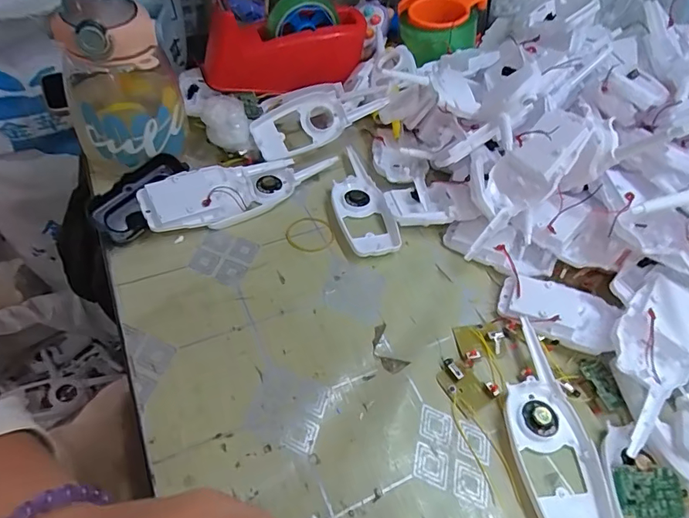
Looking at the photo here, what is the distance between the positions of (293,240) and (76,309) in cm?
55.8

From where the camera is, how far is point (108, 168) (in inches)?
19.78

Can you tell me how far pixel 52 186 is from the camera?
0.69 meters

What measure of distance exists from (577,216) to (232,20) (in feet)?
1.38

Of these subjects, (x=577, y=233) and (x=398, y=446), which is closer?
(x=398, y=446)

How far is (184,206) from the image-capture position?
447 mm

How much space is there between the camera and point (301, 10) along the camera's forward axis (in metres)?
0.55

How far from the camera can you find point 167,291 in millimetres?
421

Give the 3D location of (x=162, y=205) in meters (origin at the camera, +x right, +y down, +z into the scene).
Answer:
(-0.173, -0.051, 0.443)

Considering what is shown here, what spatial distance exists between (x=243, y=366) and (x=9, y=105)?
540 millimetres

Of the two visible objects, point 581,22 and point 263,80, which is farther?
point 263,80

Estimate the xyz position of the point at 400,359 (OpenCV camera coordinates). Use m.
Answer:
(0.048, 0.085, 0.396)

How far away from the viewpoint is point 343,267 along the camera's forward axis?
0.46 meters

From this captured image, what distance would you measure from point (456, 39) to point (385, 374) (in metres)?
0.43

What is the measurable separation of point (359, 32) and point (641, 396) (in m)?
0.51

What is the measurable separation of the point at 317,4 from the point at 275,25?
58 millimetres

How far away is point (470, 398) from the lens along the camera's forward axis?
0.38 metres

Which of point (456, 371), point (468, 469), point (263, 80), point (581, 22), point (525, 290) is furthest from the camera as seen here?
point (263, 80)

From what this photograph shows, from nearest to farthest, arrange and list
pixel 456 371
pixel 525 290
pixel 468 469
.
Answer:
pixel 468 469, pixel 456 371, pixel 525 290

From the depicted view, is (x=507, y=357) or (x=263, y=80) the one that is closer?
(x=507, y=357)

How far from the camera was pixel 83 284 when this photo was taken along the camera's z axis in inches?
29.02

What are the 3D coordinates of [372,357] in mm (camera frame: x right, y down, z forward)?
(24, 83, 396)

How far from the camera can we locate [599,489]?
337 millimetres
